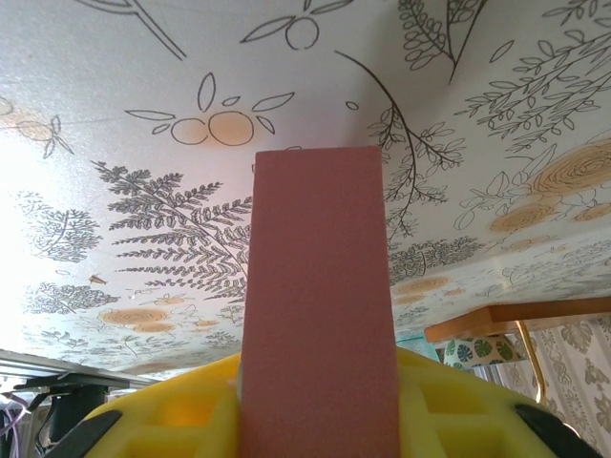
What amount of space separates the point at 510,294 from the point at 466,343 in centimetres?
20.8

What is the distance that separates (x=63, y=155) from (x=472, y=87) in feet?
0.333

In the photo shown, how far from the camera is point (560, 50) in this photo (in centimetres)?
8.2

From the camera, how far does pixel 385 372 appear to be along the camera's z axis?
0.066m

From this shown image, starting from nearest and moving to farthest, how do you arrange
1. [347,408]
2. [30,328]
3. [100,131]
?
[347,408]
[100,131]
[30,328]

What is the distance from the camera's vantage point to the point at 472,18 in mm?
72

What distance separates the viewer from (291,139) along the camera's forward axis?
0.322 ft

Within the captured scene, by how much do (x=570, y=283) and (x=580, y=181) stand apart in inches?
9.82

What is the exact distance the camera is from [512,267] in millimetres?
255

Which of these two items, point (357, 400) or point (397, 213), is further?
point (397, 213)

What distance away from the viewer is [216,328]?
12.19 inches

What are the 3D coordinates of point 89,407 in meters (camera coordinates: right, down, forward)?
(-0.298, 0.242, 0.500)

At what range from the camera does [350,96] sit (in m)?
0.087

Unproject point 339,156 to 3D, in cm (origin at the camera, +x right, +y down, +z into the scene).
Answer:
(0.7, -1.6, 8.0)

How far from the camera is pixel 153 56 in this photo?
0.070 metres

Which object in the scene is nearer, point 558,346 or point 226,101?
point 226,101

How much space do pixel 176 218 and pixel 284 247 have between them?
2.70 inches

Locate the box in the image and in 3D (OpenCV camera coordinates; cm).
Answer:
[320,286], at (0.2, 1.1, 7.1)
